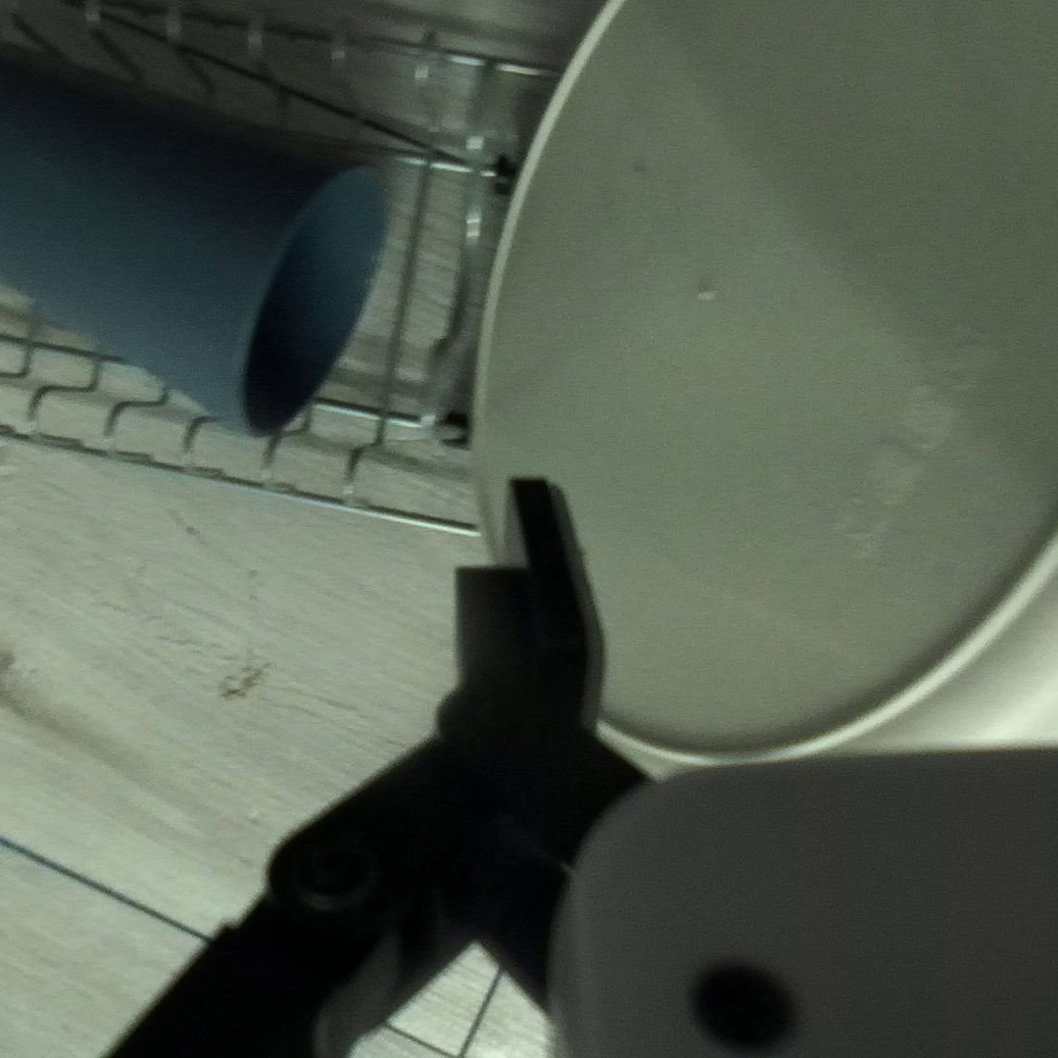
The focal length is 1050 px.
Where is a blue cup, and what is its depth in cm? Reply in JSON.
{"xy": [184, 233], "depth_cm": 28.2}
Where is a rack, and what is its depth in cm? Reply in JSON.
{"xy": [419, 101], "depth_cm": 37.4}
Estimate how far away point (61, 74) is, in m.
0.310
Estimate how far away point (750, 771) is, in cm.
8.3
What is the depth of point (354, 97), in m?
0.376
